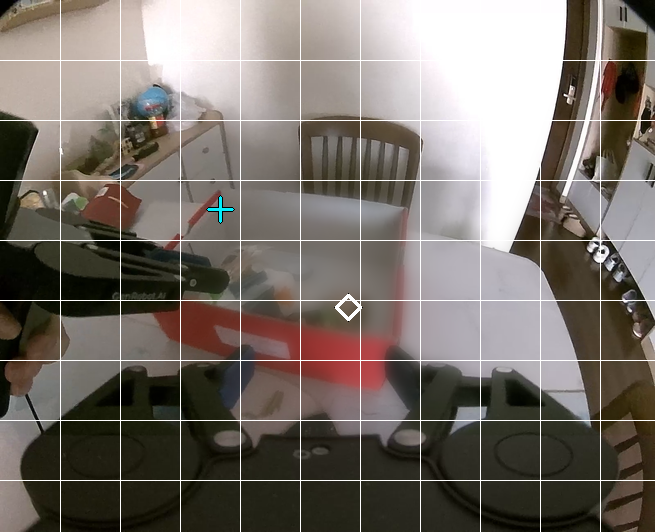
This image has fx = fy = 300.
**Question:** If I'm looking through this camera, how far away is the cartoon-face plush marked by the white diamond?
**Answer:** It's roughly 35.1 cm from the lens.

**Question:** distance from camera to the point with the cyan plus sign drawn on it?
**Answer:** Depth: 40.5 cm.

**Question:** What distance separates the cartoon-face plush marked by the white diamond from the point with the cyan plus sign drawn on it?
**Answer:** Looks like 22.3 cm.

